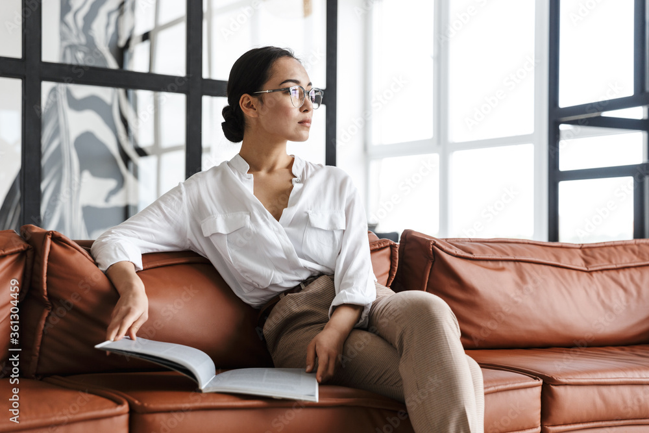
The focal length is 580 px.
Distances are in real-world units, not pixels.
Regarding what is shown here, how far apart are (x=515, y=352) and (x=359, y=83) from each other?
19.2 feet

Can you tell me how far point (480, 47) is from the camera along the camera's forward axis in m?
6.15

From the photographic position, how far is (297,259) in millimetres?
1598

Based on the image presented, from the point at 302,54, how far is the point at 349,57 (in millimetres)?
2790

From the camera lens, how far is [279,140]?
1775mm

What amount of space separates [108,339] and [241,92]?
88cm

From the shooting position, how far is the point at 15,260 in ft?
4.95

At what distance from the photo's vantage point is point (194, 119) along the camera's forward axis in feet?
13.6

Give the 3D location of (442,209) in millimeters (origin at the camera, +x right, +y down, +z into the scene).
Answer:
(1298, -79, 6441)

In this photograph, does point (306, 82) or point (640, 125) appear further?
point (640, 125)

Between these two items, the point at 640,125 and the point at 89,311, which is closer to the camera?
the point at 89,311

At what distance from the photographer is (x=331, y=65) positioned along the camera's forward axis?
465 centimetres

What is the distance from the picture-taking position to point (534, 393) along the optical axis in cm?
156

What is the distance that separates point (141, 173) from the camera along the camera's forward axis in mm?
4074

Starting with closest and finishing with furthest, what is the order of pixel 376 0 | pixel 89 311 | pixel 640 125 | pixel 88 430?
1. pixel 88 430
2. pixel 89 311
3. pixel 640 125
4. pixel 376 0

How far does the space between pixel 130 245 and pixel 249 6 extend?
11.1 ft

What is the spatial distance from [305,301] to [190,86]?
2939 millimetres

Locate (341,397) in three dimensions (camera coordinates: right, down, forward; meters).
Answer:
(0.04, 0.41, 1.31)

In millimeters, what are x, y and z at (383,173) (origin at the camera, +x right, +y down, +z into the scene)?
(743, -544, 7316)

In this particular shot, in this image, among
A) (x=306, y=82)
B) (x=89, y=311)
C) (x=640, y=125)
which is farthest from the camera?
(x=640, y=125)

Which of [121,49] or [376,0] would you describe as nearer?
[121,49]

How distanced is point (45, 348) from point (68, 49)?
290cm

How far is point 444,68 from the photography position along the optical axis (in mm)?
6441
